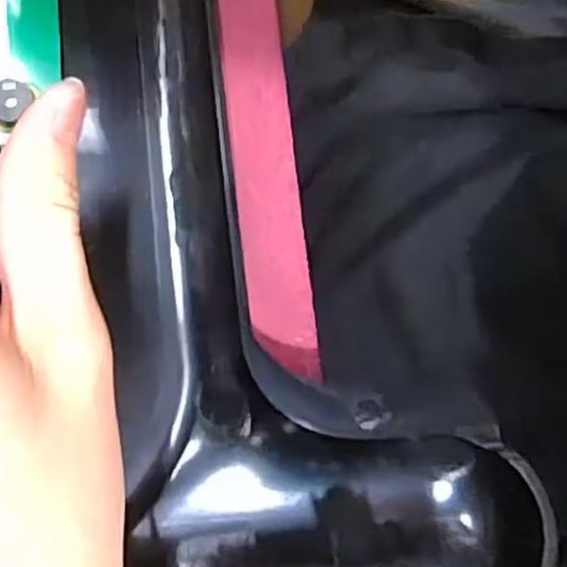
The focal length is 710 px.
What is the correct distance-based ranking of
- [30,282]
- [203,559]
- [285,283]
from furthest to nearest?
[285,283]
[203,559]
[30,282]

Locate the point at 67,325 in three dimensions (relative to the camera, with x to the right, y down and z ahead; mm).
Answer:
(-42, 8, 137)

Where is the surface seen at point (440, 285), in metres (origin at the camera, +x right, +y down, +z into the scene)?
(0.076, -0.003, 0.393)

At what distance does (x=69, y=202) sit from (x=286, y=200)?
0.310ft

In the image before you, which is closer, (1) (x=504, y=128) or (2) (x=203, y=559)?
(2) (x=203, y=559)

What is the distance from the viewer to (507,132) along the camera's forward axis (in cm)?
38.0

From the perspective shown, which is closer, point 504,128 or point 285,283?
point 285,283

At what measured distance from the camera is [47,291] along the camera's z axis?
0.448 feet

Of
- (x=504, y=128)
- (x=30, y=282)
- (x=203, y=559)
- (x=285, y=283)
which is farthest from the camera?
(x=504, y=128)

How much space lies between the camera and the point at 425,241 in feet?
1.289

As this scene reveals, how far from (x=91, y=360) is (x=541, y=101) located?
31.3 centimetres

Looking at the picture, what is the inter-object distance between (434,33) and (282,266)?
0.252 m

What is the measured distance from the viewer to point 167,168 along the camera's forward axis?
21.4cm

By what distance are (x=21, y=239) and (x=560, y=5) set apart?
0.392m

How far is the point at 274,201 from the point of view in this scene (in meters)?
0.224

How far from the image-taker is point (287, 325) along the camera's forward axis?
22.2cm

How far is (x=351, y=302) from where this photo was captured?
0.395 meters

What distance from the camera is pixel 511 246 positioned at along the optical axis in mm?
388

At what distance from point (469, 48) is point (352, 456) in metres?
0.275

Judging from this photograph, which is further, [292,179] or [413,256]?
[413,256]

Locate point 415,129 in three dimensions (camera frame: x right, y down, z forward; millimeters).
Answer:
(72, -87, 410)

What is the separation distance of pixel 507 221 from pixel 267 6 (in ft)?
0.659

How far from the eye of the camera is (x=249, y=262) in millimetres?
222
